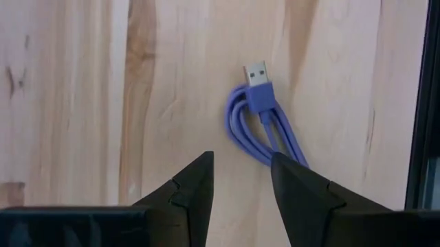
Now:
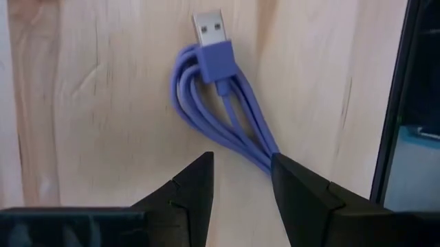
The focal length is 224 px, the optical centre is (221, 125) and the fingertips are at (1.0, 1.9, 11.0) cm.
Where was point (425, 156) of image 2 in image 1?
out of view
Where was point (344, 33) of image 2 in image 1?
[364, 71]
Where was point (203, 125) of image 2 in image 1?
[248, 146]
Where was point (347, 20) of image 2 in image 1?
[367, 61]
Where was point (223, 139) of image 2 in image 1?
[262, 156]
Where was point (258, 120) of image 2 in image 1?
[291, 142]
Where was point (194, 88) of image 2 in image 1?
[242, 117]
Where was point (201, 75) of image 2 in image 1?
[249, 108]
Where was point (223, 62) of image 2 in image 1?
[265, 98]
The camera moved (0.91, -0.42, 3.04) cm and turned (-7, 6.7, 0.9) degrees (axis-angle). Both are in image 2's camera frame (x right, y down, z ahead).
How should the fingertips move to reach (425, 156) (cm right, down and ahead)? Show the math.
Match in image 1: out of view, so can't triangulate
Depth by eye: about 19.8 cm
Right of the camera: about 18.3 cm
Down from the camera: about 2.8 cm
Offset = (right, down, depth) - fingertips = (18.3, 2.8, 19.8) - (1.0, 1.9, 11.0) = (17.3, 0.9, 8.8) cm
Would closing now pinch that exact spot? no
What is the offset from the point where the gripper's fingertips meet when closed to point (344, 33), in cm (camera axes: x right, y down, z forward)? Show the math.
Match in image 1: (364, 71)
Lens distortion: small, but the point shifts too little to triangulate reliably
Depth by eye: about 14.1 cm
Right of the camera = (x - centre x) * depth / focal length = (344 - 221) * 14.1 / 224 = 7.7 cm
Down from the camera = (y - centre y) * depth / focal length = (33 - 125) * 14.1 / 224 = -5.8 cm
Offset = (right, down, depth) - fingertips = (7.7, -5.8, 14.1) - (1.0, 1.9, 11.0) = (6.7, -7.7, 3.1) cm
Would closing now pinch that exact spot? no
